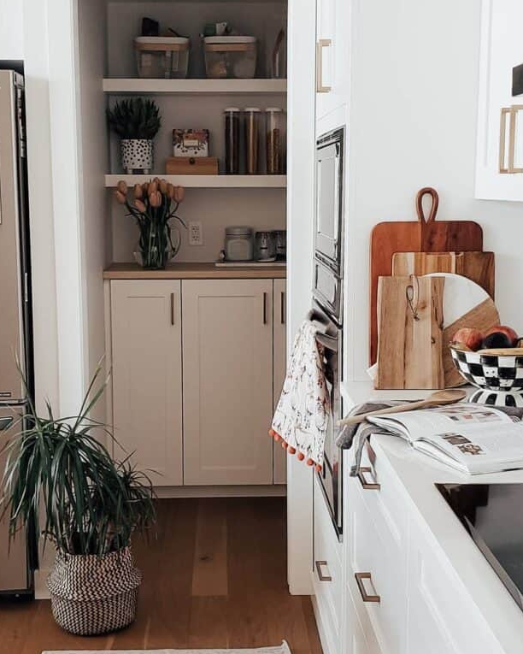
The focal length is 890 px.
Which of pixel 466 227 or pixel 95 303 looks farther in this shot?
pixel 95 303

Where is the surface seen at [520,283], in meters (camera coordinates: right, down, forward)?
(0.64, -0.11, 2.21)

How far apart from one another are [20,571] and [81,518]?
0.42 m

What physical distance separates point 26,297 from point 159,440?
116 centimetres

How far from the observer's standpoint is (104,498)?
2698 millimetres

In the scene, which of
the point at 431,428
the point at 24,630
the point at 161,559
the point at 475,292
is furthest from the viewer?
the point at 161,559

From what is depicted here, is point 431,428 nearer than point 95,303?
Yes

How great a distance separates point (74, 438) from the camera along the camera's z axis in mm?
2657

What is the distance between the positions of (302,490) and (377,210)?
3.87ft

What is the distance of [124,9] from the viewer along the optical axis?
390cm

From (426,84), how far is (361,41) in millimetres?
188

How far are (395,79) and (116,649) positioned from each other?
184 cm

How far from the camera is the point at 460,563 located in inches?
45.6

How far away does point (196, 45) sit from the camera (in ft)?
12.9

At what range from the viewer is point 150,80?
371 centimetres

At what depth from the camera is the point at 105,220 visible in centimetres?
377

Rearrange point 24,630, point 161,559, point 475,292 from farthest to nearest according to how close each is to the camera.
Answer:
point 161,559, point 24,630, point 475,292

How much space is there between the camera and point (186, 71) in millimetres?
3843

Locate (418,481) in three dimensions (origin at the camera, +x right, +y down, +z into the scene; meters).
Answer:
(0.25, 0.25, 1.46)

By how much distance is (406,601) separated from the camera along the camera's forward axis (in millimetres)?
1535

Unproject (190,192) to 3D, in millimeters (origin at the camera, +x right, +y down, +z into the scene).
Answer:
(-322, -612, 4034)

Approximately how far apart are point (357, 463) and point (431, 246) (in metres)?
0.69
